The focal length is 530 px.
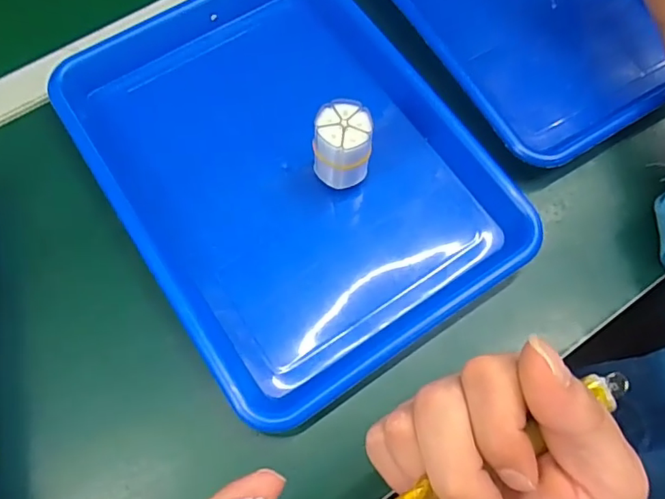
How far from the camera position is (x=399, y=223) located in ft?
1.356

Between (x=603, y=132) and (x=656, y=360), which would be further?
(x=656, y=360)

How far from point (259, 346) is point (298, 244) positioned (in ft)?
0.278

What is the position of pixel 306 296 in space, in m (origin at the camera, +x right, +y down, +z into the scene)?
(-0.019, 0.034, 0.388)

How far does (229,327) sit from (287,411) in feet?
0.229

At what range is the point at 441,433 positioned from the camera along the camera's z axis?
0.633 ft

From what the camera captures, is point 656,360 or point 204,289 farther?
point 656,360

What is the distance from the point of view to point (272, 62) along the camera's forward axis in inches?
18.50

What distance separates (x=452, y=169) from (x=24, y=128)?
13.57 inches

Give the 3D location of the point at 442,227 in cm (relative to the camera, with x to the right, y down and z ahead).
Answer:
(8.4, -1.6, 40.7)

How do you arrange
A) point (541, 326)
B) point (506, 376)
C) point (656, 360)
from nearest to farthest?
1. point (506, 376)
2. point (656, 360)
3. point (541, 326)

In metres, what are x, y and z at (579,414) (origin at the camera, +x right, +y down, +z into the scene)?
(0.083, 0.055, 0.179)

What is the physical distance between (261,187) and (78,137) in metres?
0.140

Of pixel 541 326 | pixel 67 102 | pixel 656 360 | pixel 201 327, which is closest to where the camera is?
pixel 201 327

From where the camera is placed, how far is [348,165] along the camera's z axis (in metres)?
0.368

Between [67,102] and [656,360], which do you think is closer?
[67,102]

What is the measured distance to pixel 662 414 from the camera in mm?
566

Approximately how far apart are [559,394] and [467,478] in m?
0.044

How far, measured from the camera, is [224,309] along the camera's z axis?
368 millimetres

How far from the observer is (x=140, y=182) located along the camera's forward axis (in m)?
0.395

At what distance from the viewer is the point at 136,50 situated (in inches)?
17.19

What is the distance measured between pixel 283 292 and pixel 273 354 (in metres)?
0.047

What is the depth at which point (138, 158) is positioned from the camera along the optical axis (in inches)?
16.04
